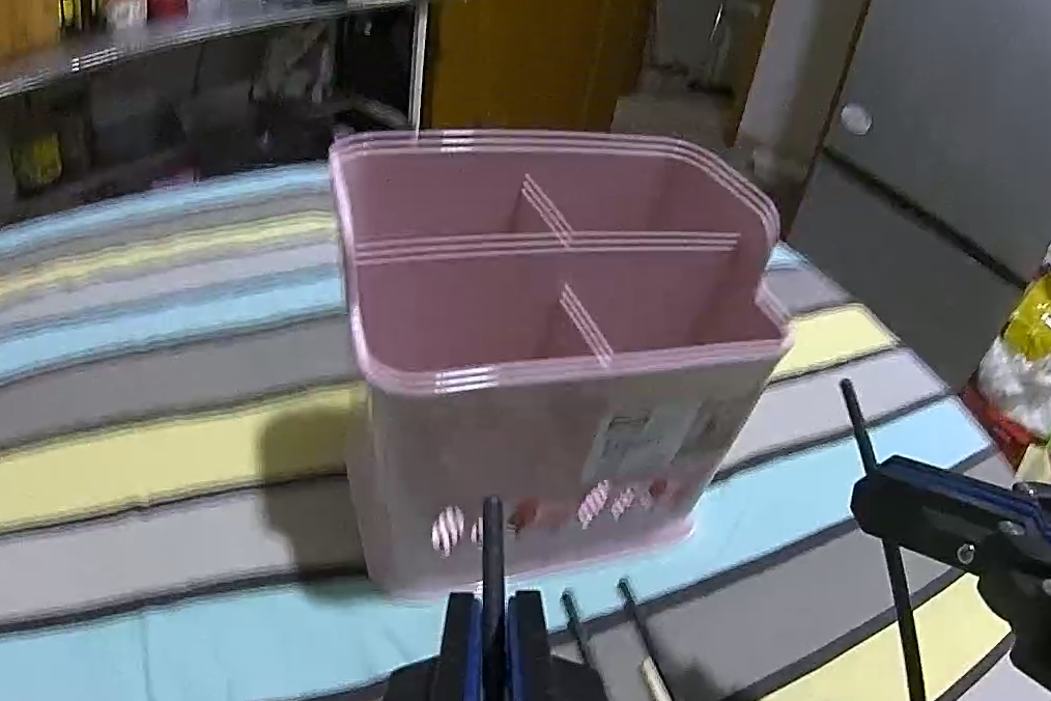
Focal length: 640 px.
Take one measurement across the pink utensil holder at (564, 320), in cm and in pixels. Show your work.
Real size ≈ 16.8 cm
Edge pixels: (554, 133), (578, 561)
Size in the image = √((578 − 554)² + (561 − 133)²) = 429 px
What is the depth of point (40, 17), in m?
0.846
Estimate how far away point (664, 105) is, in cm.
301.5
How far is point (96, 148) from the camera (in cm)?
111.9
